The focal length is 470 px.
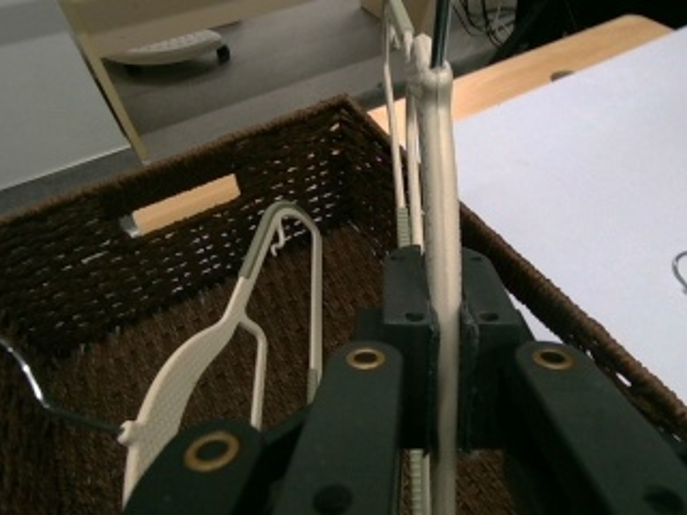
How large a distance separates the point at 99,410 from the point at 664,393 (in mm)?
324

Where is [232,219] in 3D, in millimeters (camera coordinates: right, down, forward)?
(-81, -28, 353)

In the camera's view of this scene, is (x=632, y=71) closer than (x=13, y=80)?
Yes

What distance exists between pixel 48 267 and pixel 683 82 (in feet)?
2.234

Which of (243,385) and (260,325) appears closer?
(243,385)

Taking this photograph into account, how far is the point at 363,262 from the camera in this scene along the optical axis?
1.240 feet

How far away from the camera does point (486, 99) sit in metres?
0.560

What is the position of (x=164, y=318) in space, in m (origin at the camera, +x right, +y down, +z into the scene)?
(-0.133, 0.046, 0.360)

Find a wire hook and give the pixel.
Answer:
[28, 372]

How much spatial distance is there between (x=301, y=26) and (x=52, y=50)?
1.090m

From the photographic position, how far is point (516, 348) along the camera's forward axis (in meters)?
0.078

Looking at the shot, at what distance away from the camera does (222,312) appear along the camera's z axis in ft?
1.178

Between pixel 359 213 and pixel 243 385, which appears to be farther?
pixel 359 213

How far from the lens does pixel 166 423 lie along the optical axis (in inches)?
7.87

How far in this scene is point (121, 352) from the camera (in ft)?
1.129

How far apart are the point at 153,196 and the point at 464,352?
0.894ft

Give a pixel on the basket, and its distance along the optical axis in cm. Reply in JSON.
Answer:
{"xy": [59, 247], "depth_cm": 29.8}

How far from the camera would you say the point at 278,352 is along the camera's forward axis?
1.094ft

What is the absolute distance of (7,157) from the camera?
1.243 meters
